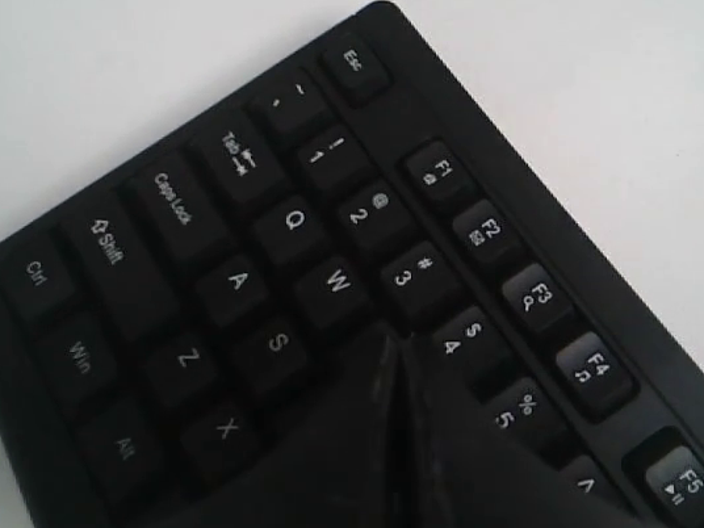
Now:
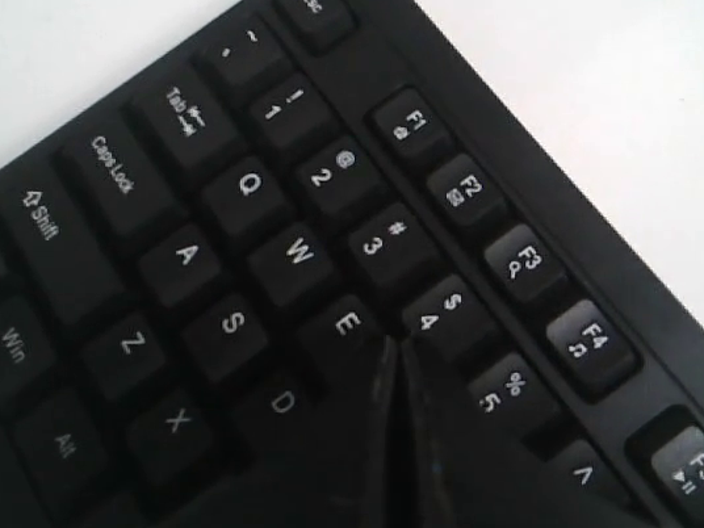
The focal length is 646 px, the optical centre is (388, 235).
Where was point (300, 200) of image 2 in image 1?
[339, 235]
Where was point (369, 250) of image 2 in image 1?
[400, 281]
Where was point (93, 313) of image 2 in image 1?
[153, 330]
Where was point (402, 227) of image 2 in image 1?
[429, 263]
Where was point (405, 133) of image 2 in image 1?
[433, 179]
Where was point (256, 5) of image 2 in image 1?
[302, 62]
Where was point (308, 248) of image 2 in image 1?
[345, 278]
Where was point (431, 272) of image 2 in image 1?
[454, 303]
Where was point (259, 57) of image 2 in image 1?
[305, 108]
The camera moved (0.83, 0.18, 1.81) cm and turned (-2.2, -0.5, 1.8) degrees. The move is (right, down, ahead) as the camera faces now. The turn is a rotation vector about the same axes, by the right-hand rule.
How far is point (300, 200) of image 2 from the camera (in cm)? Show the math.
Match in image 1: (339, 235)
Lens distortion: small
Without the rotation = (339, 235) rotated by (2.2, 0.5, -1.8) degrees = (344, 212)
Disparity in x = 344 - 300 = 44 px
Pixels from centre = 344 - 388 = -44 px
Depth = (focal length · move right - pixels from centre · move ahead) / disparity = (646 · 0.83 - (-44) · 1.81) / 44 = (536.18 - (-79.64)) / 44 = 615.82 / 44 = 14.0 cm
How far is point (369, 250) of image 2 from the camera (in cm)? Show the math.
Match in image 1: (400, 281)
Lens distortion: small
Without the rotation = (400, 281) rotated by (2.2, 0.5, -1.8) degrees = (407, 256)
Disparity in x = 407 - 369 = 38 px
Pixels from centre = 407 - 388 = 19 px
Depth = (focal length · move right - pixels from centre · move ahead) / disparity = (646 · 0.83 - 19 · 1.81) / 38 = (536.18 - 34.39) / 38 = 501.79 / 38 = 13.2 cm
